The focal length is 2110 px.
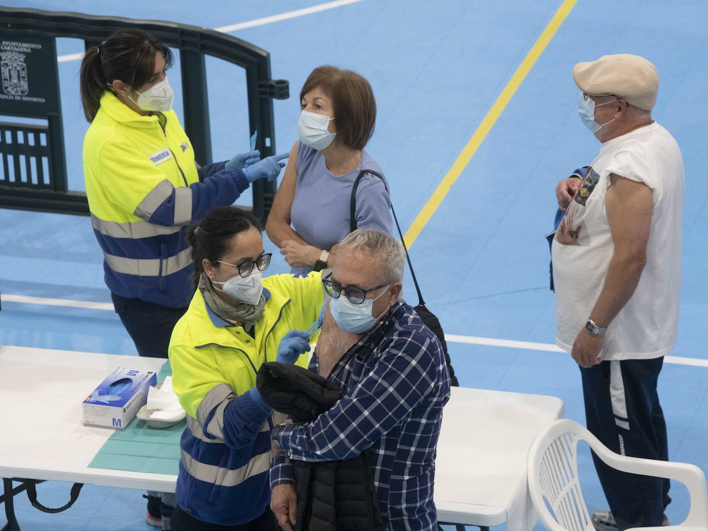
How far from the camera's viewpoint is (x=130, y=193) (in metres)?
8.73

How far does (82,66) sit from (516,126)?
840 cm

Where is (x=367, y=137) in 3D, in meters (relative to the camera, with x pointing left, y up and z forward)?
(-0.05, 0.51, 8.48)

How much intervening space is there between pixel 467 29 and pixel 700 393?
8900mm

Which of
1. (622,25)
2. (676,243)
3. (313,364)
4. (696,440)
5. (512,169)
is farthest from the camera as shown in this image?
(622,25)

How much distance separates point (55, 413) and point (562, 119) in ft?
30.9

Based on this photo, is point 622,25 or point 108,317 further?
point 622,25

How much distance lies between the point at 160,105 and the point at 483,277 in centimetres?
507

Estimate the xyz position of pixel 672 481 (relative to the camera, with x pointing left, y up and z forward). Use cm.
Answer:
(-152, -103, 1005)

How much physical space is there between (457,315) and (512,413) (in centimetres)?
478

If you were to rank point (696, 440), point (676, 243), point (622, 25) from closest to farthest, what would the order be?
point (676, 243) < point (696, 440) < point (622, 25)

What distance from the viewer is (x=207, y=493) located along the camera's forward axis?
6824 millimetres

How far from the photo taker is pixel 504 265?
1386cm

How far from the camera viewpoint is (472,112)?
17360 millimetres

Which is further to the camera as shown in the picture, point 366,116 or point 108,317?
point 108,317

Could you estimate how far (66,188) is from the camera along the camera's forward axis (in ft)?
46.0

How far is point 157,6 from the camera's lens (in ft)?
68.5

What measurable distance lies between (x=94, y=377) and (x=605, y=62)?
249cm

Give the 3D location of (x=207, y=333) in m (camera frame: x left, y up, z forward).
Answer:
(0.46, -0.22, 6.68)

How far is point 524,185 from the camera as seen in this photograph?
15532 mm

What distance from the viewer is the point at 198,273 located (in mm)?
7023

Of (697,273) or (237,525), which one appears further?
(697,273)

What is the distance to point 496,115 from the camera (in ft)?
56.4
